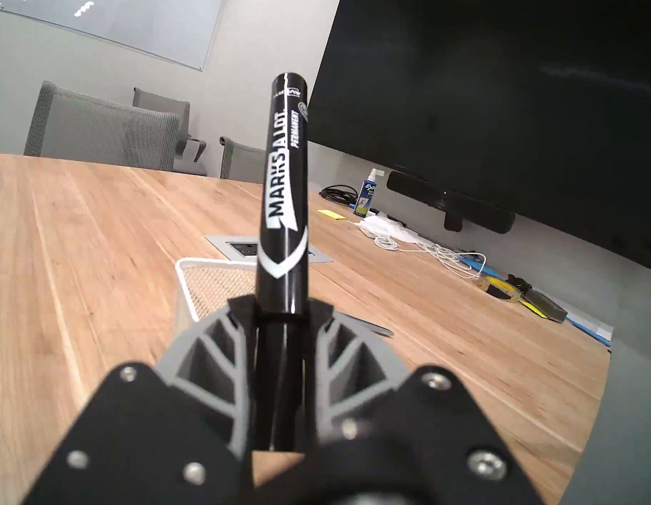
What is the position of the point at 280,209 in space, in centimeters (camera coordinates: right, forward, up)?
(-1.7, 13.6, 1.7)

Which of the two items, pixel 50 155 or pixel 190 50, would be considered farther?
pixel 190 50

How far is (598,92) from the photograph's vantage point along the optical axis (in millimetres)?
886

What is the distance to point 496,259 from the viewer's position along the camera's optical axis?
3.983 ft

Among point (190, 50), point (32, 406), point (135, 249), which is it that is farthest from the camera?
point (190, 50)

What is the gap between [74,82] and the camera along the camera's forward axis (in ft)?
6.264

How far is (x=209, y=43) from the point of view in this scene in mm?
2430

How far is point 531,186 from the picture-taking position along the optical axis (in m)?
1.034

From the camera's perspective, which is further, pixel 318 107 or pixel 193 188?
pixel 318 107

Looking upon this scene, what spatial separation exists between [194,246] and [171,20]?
97.29 inches

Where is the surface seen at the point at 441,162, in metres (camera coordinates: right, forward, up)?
(0.411, 1.210, 0.308)

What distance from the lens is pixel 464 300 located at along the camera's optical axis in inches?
30.91

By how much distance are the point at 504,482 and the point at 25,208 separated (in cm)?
64.9

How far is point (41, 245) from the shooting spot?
1.289 ft

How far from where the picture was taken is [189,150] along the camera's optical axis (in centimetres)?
246.6

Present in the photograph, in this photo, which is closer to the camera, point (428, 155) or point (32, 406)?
point (32, 406)

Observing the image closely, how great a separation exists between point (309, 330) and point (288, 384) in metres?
0.016

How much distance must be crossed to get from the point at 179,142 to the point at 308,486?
2.688 metres

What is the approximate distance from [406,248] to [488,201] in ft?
1.030

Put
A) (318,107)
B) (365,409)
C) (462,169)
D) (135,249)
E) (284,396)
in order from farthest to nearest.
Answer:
(318,107) → (462,169) → (135,249) → (284,396) → (365,409)

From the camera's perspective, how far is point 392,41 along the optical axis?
1.301 metres

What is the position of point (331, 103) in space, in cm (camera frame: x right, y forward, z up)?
(3.9, 151.4, 66.8)

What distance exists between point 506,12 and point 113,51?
234.1 cm
